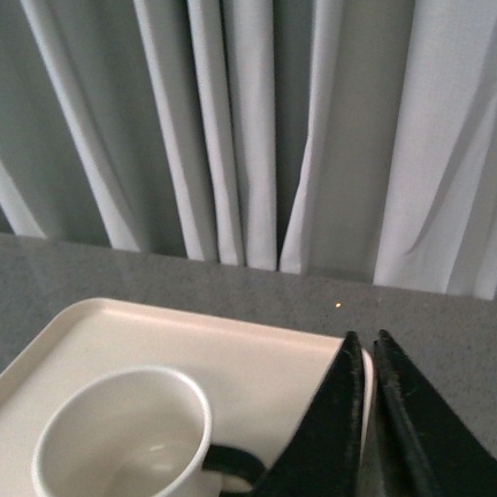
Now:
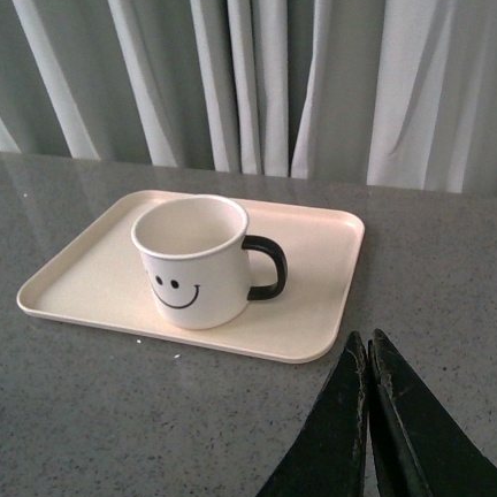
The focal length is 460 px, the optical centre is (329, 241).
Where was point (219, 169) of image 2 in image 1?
[191, 257]
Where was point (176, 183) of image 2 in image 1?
[137, 277]
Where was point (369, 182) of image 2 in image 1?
[377, 281]
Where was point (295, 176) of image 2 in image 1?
[285, 270]
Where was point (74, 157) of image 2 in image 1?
[16, 233]
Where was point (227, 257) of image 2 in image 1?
[175, 496]
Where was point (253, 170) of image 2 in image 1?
[233, 261]
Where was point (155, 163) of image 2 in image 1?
[114, 246]
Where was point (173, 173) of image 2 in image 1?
[134, 261]
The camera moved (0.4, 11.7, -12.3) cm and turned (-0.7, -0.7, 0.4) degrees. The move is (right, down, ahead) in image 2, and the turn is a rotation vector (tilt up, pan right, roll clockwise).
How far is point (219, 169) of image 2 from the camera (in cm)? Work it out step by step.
In image 1: (191, 257)
Lens distortion: small
With the camera's turn undone = (191, 257) rotated by (0.7, 0.7, -0.4) degrees = (197, 252)
Shift in y = 252 - 169 = 83 px
Pixels from centre = 252 - 241 = 11 px
Depth = (focal length × move down - pixels from centre × move ahead) / shift = (460 × 11.7 - 11 × (-12.3)) / 83 = (5382 - (-135.3)) / 83 = 5517.3 / 83 = 66.5 cm
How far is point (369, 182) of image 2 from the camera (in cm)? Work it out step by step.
In image 1: (377, 281)
Lens distortion: small
With the camera's turn undone = (377, 281) rotated by (0.7, 0.7, -0.4) degrees = (383, 275)
Shift in y = 275 - 182 = 93 px
Pixels from centre = 275 - 241 = 34 px
Depth = (focal length × move down - pixels from centre × move ahead) / shift = (460 × 11.7 - 34 × (-12.3)) / 93 = (5382 - (-418.2)) / 93 = 5800.2 / 93 = 62.4 cm
